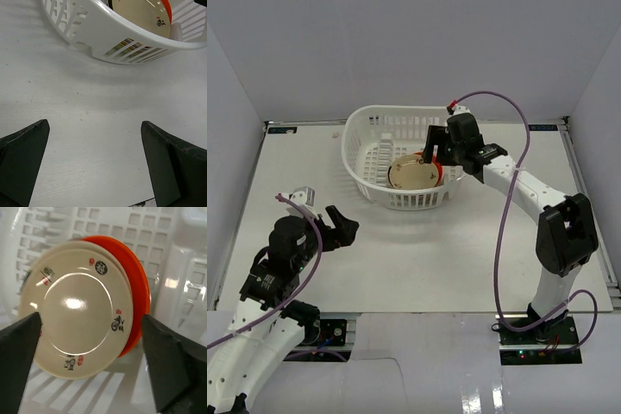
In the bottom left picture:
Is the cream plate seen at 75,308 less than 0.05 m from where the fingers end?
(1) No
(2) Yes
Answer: (1)
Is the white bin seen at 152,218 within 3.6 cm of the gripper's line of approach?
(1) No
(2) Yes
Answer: (1)
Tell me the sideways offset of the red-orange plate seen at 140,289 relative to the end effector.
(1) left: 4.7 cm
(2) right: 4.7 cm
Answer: (2)
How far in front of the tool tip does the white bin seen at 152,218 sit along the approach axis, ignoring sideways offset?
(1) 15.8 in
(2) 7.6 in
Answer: (2)
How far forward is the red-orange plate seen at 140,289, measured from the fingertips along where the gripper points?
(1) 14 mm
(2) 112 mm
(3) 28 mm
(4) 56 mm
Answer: (4)
